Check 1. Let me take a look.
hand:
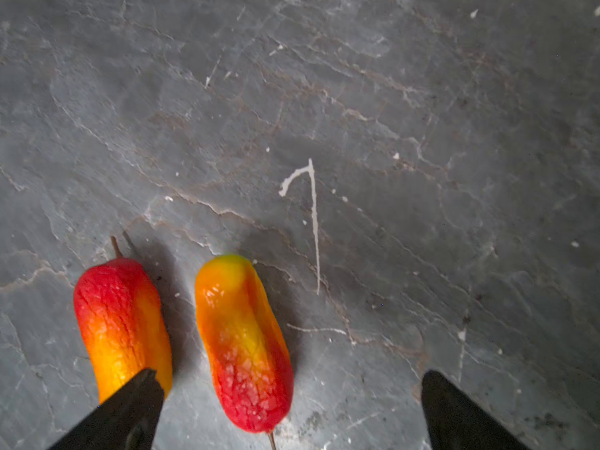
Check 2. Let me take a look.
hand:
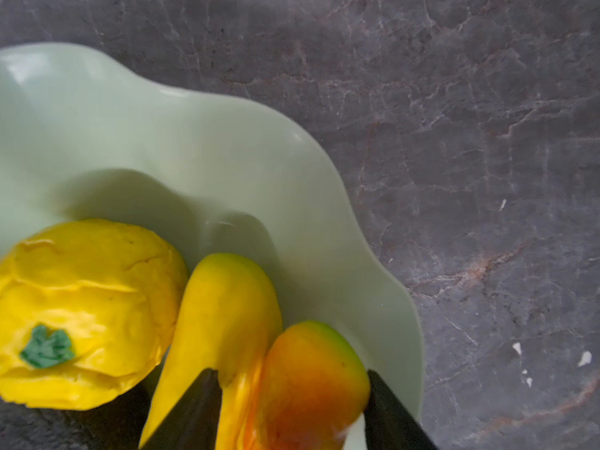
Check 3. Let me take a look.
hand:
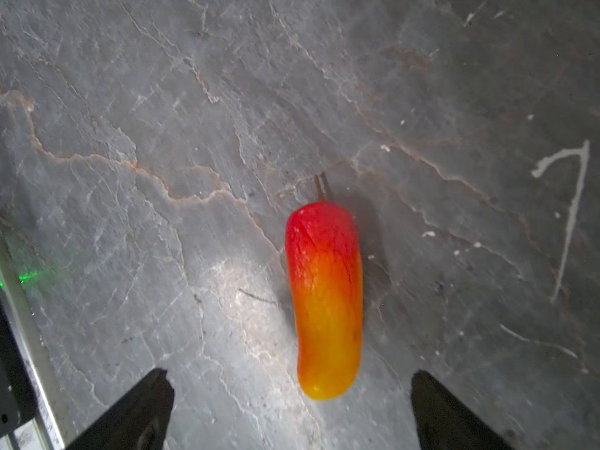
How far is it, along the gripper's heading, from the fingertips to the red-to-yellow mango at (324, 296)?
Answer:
3.1 cm.
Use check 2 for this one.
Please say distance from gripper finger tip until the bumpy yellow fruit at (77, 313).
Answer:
7.3 cm.
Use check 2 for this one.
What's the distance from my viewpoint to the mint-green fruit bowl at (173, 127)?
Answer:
9.1 cm.
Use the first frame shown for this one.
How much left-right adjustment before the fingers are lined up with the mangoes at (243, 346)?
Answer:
2.2 cm to the left.
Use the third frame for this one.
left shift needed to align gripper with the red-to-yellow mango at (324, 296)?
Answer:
No.
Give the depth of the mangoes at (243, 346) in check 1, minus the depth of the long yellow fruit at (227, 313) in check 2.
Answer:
2.3 cm.
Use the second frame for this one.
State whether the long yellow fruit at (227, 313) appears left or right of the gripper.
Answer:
Left.
